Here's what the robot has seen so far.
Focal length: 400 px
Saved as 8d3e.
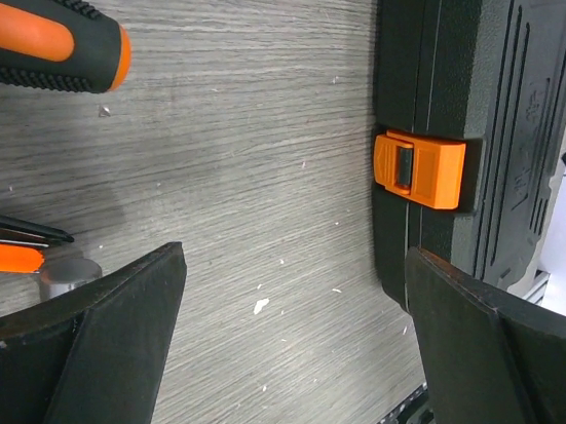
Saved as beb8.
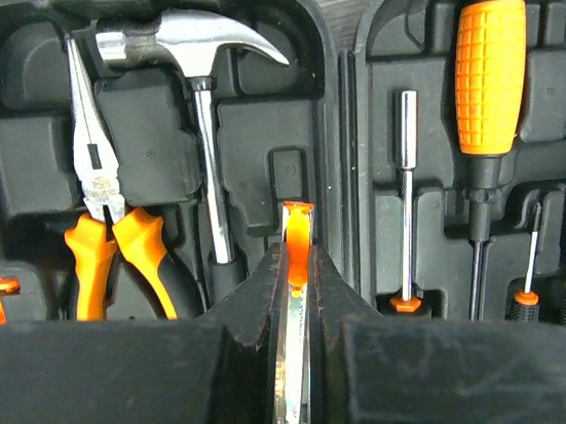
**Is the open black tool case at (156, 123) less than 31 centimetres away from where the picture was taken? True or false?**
True.

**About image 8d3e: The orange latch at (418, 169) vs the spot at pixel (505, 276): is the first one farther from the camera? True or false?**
False.

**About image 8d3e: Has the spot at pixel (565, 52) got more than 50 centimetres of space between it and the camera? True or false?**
False.

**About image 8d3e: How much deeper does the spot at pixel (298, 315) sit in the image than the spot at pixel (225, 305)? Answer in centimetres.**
It's 4.1 centimetres farther away.

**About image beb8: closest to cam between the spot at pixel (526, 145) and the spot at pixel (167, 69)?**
The nearer one is the spot at pixel (167, 69).

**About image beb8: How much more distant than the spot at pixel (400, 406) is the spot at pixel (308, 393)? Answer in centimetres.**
14.5 centimetres.

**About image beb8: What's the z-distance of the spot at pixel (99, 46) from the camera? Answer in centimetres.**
It's roughly 15.4 centimetres from the lens.

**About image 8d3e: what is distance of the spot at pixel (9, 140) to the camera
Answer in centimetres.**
The camera is 13.1 centimetres from the spot at pixel (9, 140).

